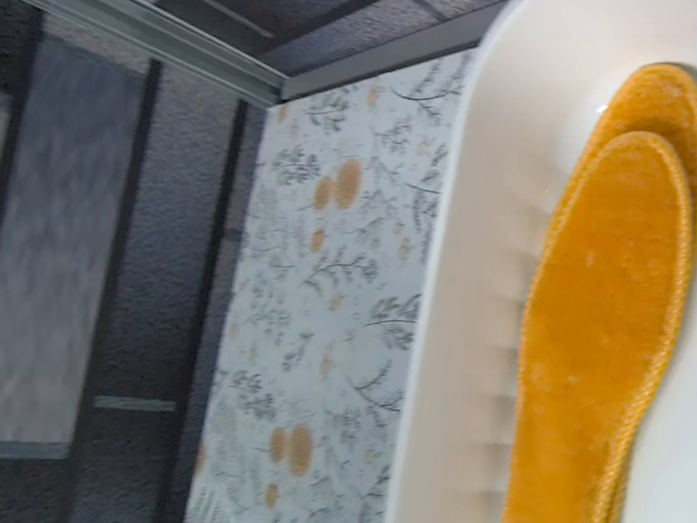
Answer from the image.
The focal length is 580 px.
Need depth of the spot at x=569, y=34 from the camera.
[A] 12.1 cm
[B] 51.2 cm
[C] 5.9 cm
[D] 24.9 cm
D
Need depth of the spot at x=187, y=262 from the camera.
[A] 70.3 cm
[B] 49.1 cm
A
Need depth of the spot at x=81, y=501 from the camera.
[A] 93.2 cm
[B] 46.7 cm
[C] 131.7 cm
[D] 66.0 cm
D
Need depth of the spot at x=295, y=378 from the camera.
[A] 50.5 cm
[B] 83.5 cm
A
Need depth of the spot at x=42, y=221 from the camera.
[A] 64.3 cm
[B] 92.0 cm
A
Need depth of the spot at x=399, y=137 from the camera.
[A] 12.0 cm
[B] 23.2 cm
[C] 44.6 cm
C
